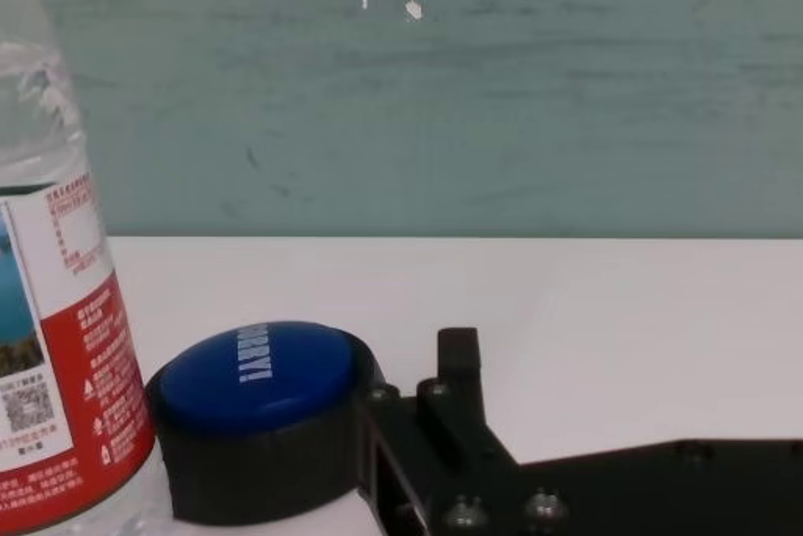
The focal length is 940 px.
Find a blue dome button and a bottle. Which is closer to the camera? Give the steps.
Blue dome button: pixel (265, 376), depth ≈ 30.5 cm
Bottle: pixel (43, 475), depth ≈ 23.7 cm
Depths: 23.7 < 30.5
Closer to the camera: bottle
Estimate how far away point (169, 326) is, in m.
0.448
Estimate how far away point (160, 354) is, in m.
0.422
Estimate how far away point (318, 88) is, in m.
0.516
